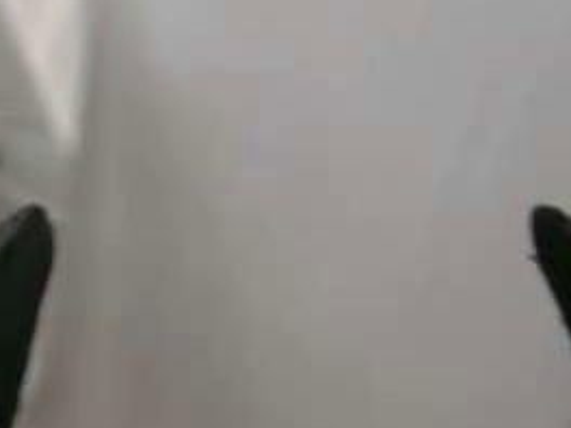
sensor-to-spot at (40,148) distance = 38.8 cm.
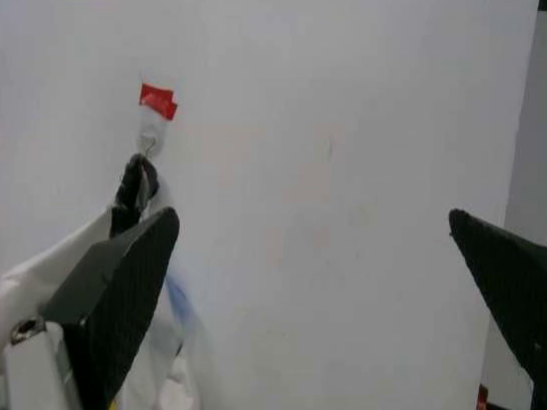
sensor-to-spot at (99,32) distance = 49.7 cm.
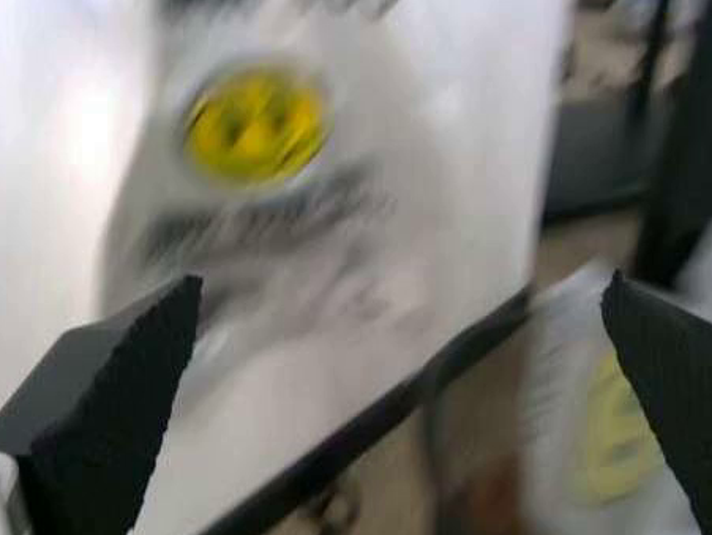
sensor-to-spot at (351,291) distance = 50.6 cm.
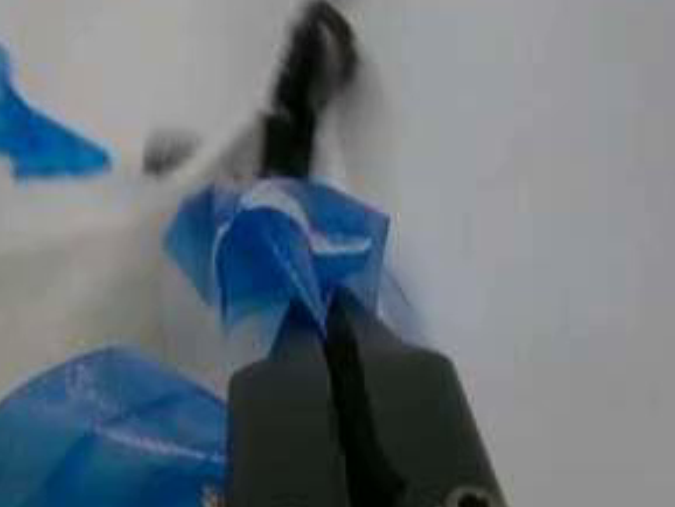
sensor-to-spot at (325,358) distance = 12.5 cm.
